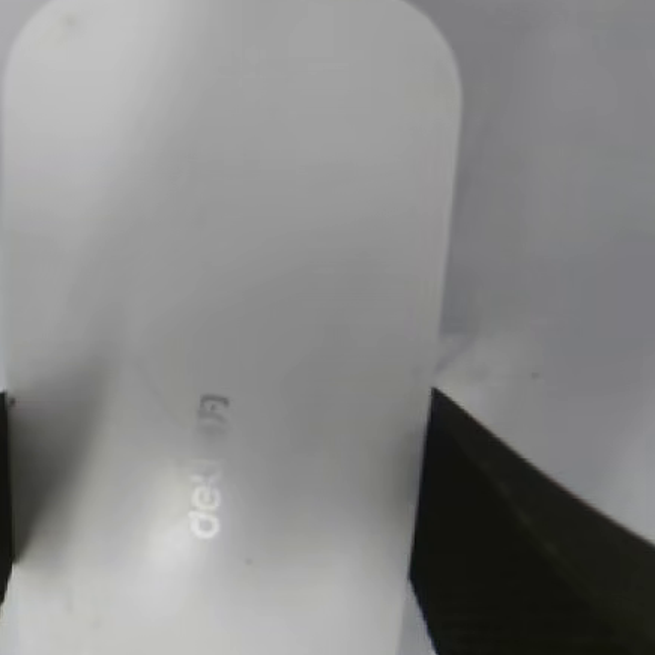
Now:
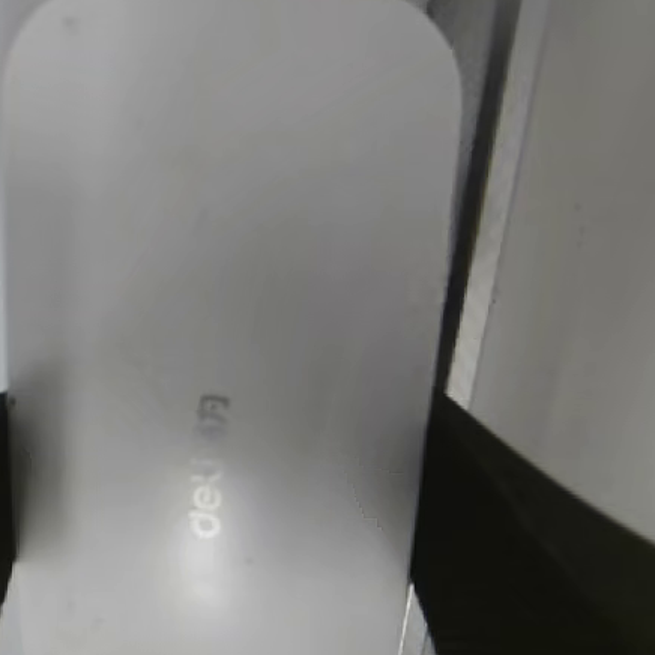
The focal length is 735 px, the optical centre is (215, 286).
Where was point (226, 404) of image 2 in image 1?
moved
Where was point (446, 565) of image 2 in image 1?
on the gripper
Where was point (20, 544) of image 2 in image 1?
moved
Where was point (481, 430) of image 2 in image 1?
on the gripper
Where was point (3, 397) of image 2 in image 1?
on the gripper
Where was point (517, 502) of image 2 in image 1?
on the gripper
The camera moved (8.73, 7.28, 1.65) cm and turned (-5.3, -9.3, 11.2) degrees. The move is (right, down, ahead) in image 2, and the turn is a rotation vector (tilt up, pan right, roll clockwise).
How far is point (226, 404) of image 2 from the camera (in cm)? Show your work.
Same point in image 1: it moved, so can't triangulate
Depth by eye ≈ 10.7 cm
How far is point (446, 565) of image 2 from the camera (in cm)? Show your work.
Same point in image 1: it moves with the camera, so can't triangulate
Depth by eye ≈ 9.8 cm
